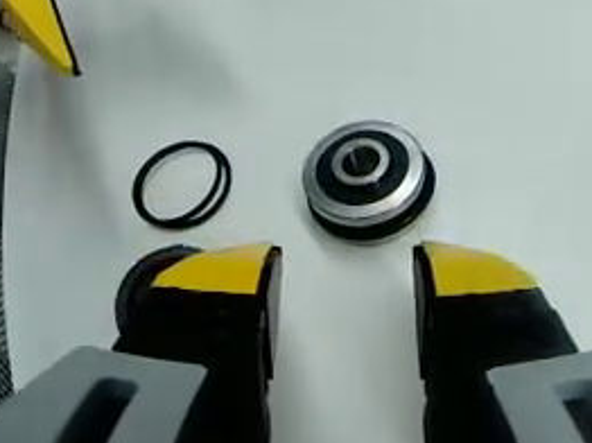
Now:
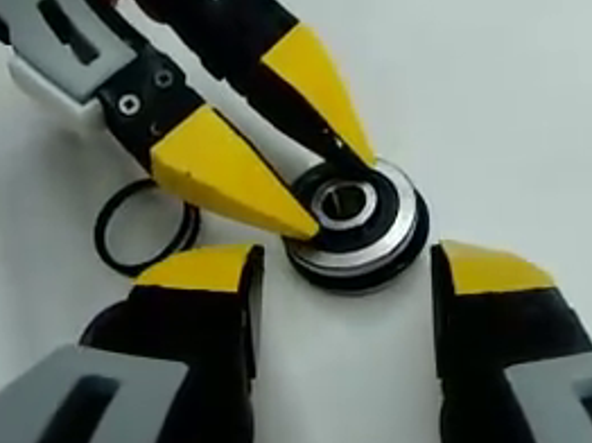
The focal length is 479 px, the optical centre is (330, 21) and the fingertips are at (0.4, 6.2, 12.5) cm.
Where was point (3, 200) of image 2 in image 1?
[43, 164]
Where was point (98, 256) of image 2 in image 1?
[135, 212]
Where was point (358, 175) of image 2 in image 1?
[374, 136]
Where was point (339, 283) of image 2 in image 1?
[352, 232]
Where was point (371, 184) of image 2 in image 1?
[385, 145]
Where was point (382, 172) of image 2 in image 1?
[395, 136]
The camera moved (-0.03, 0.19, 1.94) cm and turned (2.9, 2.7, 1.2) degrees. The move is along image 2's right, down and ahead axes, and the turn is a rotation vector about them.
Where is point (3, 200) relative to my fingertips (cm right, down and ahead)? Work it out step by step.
Match in image 1: (43, 164)
Lens distortion: too large to triangulate
Depth: about 18.3 cm
Right of the camera: about -16.1 cm
Down from the camera: about 8.8 cm
Offset = (right, down, depth) - fingertips = (-16.1, 8.8, 18.3) - (0.4, 6.2, 12.5) = (-16.5, 2.6, 5.8) cm
Would the fingertips close on that exact spot? no
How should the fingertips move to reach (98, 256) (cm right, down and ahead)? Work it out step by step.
Match in image 1: (135, 212)
Lens distortion: too large to triangulate
Depth: about 15.1 cm
Right of the camera: about -8.9 cm
Down from the camera: about 9.0 cm
Offset = (right, down, depth) - fingertips = (-8.9, 9.0, 15.1) - (0.4, 6.2, 12.5) = (-9.3, 2.8, 2.6) cm
Would the fingertips close on that exact spot? no
